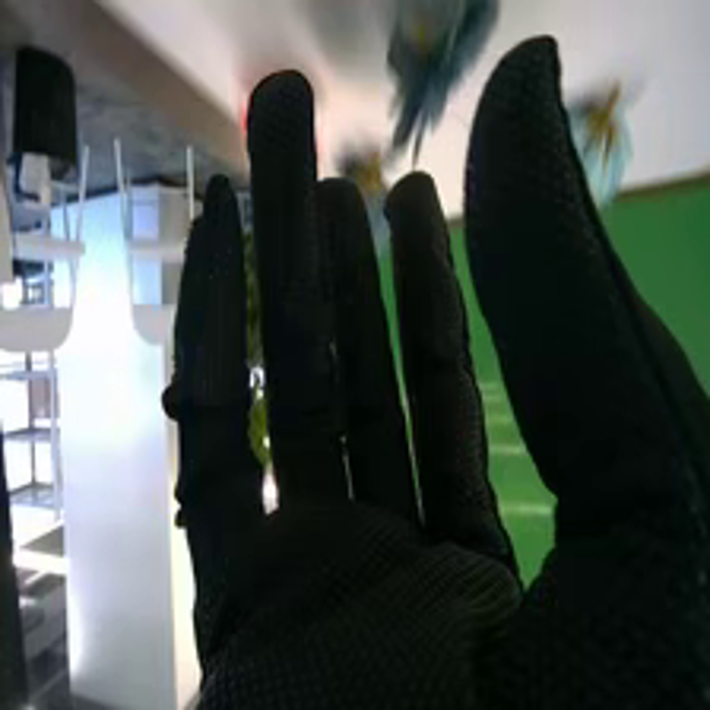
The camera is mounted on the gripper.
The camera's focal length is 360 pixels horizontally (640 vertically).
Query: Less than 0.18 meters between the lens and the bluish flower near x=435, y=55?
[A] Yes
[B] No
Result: A
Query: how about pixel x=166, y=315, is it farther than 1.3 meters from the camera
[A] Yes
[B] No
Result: A
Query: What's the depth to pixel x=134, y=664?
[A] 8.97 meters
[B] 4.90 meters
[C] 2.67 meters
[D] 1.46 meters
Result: C
